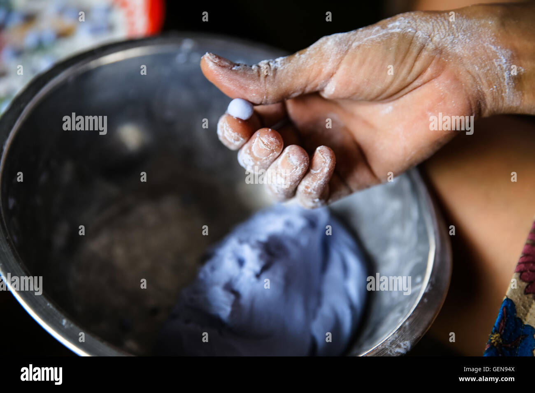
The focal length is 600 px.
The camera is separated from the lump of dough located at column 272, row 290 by forty centimetres.
